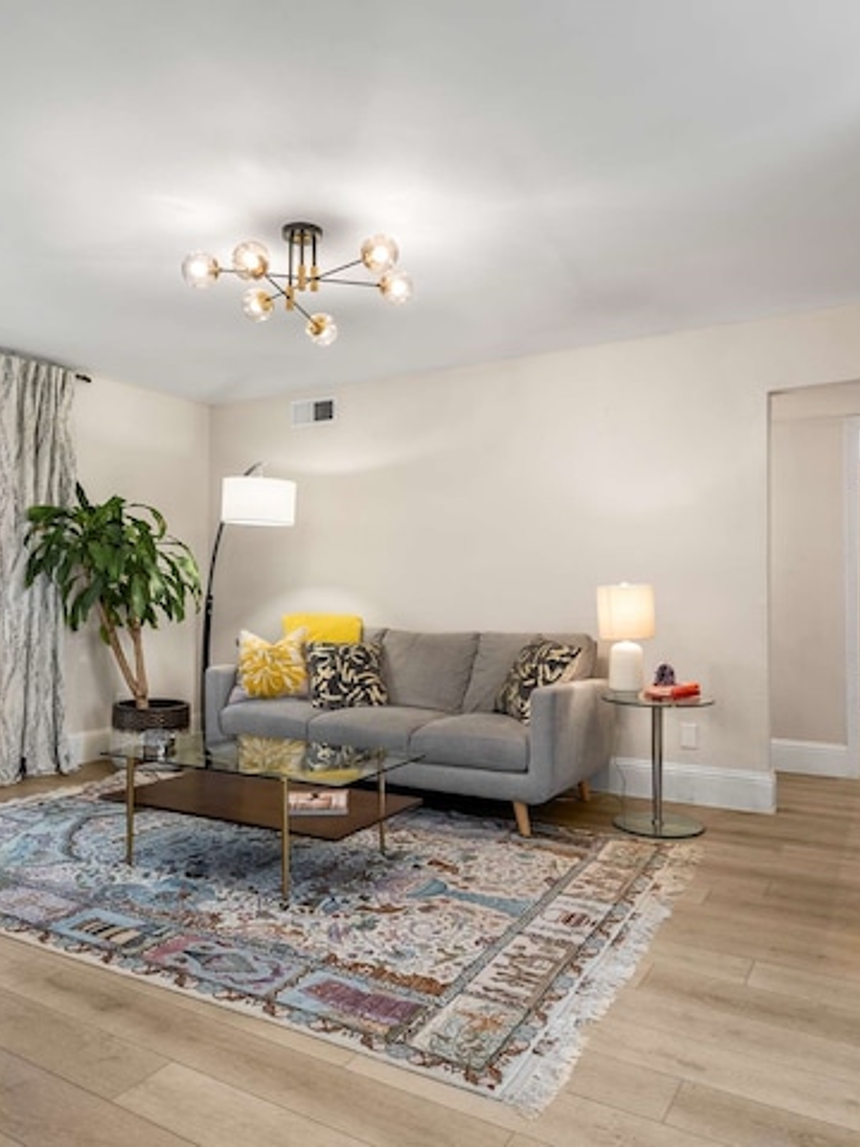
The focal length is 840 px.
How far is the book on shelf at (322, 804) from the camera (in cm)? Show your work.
Edge pixels: (288, 803), (348, 802)
Physical size ≈ 23.4 cm
Apparent size = √((348 − 288)² + (803 − 802)²) = 60 px
Depth = focal length × physical size / apparent size = 840 × 23.4 / 60 = 327.6 cm
